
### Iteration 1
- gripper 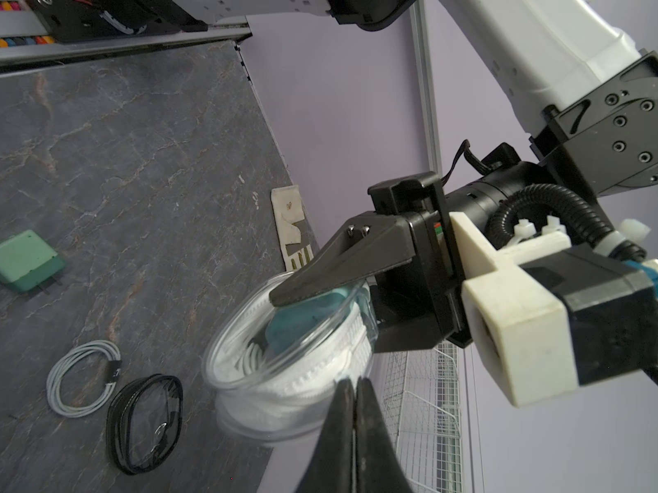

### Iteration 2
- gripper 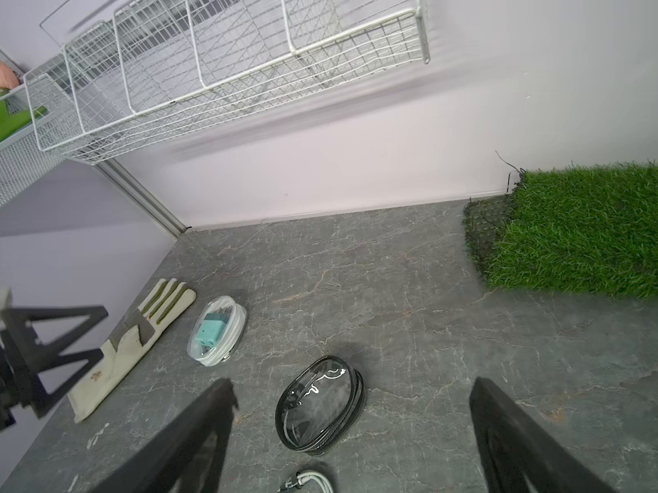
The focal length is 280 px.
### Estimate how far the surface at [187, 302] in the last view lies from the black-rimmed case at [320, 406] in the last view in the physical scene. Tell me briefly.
~36.8 cm

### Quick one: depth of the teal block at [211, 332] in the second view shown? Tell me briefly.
About 47.1 cm.

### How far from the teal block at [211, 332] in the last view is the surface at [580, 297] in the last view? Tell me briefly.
About 51.9 cm apart.

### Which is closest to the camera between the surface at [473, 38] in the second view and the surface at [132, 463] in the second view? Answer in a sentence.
The surface at [132, 463] in the second view is closest.

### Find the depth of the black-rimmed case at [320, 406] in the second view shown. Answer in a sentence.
I'd say 35.7 cm.

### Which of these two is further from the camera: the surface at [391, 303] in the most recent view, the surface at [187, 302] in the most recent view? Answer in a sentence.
I think the surface at [187, 302] in the most recent view.

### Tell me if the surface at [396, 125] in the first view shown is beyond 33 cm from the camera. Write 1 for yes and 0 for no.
1

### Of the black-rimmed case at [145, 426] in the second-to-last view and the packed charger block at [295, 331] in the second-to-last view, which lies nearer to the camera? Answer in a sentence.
Pretty sure it's the packed charger block.

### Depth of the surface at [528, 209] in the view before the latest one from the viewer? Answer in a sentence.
It's about 15.1 cm away.

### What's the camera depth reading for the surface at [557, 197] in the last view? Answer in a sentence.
The depth is 34.2 cm.

